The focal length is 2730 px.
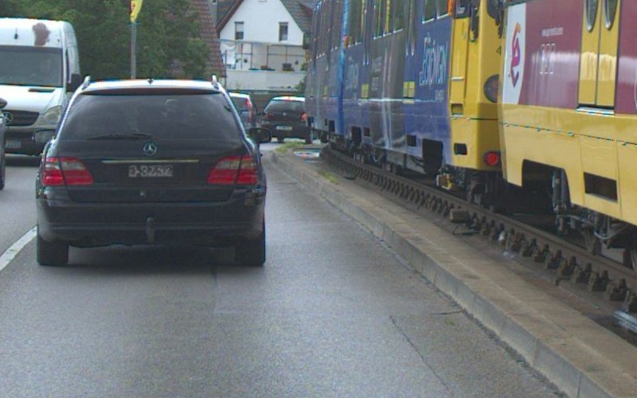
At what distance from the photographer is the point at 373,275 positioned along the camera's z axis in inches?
823

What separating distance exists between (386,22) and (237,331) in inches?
812

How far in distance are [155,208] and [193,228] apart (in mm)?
312

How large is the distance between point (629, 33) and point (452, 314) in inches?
123

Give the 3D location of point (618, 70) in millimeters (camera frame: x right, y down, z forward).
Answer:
(1691, -718, 15406)

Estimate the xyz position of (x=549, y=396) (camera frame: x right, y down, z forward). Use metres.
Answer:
(1.11, 0.95, 13.23)

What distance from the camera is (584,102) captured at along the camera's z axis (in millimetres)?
16950

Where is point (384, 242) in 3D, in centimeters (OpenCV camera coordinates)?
(60, 40, 2506)

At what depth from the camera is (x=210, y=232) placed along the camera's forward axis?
65.4 feet

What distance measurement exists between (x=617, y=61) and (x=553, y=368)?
2.21 metres

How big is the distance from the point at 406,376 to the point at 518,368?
0.66 meters

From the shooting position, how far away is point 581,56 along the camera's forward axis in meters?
17.2

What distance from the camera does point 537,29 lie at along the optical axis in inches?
774

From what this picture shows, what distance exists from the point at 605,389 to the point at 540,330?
2.58 metres

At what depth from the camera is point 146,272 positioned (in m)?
21.3

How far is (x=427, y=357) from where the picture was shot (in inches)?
596

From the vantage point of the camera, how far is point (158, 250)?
66.0 ft

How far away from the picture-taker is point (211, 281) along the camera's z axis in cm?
2035
